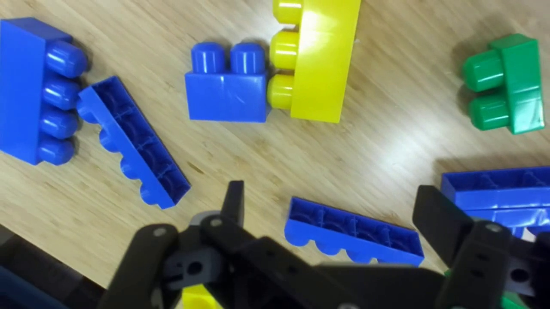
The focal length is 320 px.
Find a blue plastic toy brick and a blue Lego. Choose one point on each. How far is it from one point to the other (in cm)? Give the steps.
Blue plastic toy brick: at (43, 61), depth ≈ 24.6 cm
Blue Lego: at (226, 91), depth ≈ 24.4 cm
Gap across the image ≈ 14.5 cm
Depth gap = 24.6 - 24.4 = 0.2 cm
Total distance = sqrt(gap across the image^2 + depth gap^2) = sqrt(14.5^2 + 0.2^2) = 14.5 cm
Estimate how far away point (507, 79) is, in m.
0.212
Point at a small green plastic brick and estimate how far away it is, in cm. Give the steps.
Location: (501, 70)
Edge pixels: (499, 39), (506, 126)
Size in the image = sqrt((506 - 499)^2 + (126 - 39)^2) = 87 px
Real size ≈ 6.1 cm
Distance from the camera = focal length * real size / size in the image = 320 * 6.1 / 87 = 22.4 cm
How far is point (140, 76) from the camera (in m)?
0.281
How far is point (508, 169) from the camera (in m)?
0.270
